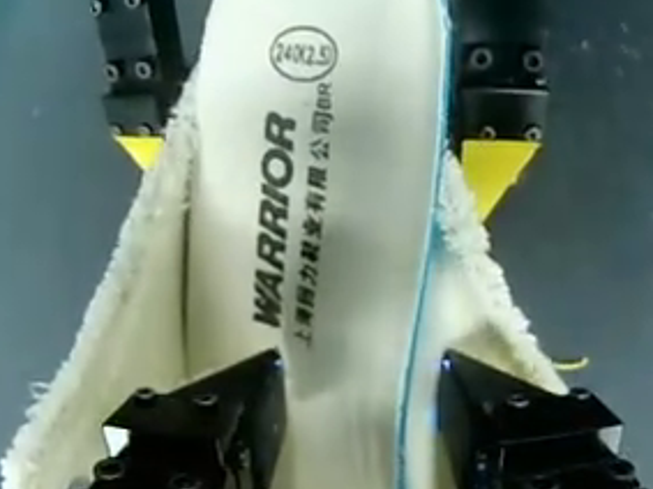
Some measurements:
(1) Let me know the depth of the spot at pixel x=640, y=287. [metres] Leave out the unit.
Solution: 0.133
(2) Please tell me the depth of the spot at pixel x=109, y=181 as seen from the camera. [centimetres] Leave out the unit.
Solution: 18.3
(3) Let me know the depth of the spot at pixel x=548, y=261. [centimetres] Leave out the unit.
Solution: 14.1
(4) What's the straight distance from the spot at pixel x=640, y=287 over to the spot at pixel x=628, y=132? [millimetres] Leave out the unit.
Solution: 50
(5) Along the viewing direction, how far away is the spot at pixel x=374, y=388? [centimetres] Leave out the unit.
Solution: 11.3
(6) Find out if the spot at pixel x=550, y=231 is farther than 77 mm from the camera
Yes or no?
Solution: Yes
